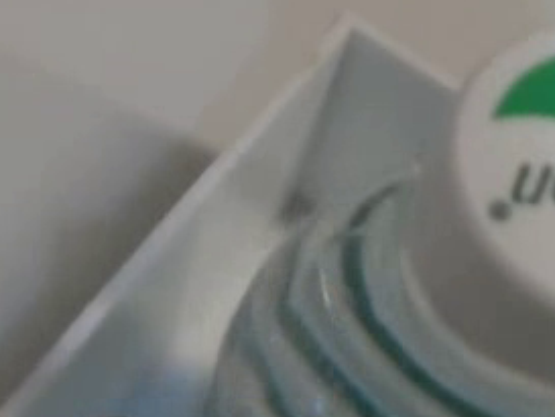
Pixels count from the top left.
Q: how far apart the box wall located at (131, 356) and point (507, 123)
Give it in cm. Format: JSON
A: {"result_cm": 16.7}
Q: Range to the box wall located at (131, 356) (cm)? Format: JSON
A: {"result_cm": 26.9}
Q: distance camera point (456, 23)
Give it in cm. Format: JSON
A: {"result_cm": 36.1}
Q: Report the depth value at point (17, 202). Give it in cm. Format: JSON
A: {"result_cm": 31.6}
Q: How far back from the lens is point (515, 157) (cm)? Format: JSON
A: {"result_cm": 11.4}
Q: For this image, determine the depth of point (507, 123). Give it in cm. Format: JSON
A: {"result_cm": 11.6}
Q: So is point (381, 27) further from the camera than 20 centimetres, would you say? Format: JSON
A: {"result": true}
